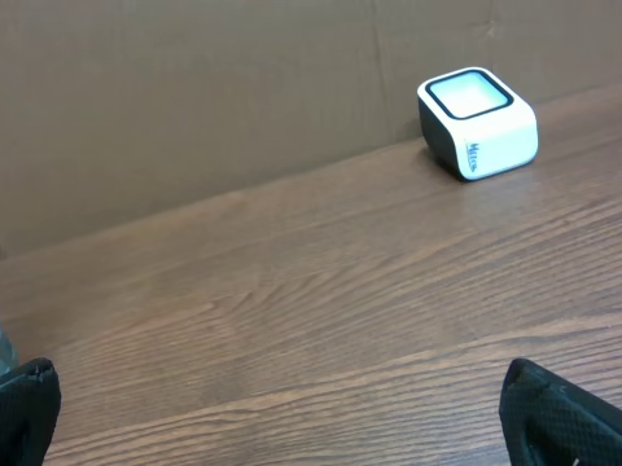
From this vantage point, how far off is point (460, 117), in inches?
18.6

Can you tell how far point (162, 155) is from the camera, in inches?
23.9

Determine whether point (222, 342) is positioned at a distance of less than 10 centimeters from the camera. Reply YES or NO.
NO

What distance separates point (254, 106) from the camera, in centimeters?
58.7

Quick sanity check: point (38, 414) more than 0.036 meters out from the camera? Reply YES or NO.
YES

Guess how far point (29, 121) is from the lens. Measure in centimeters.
56.2

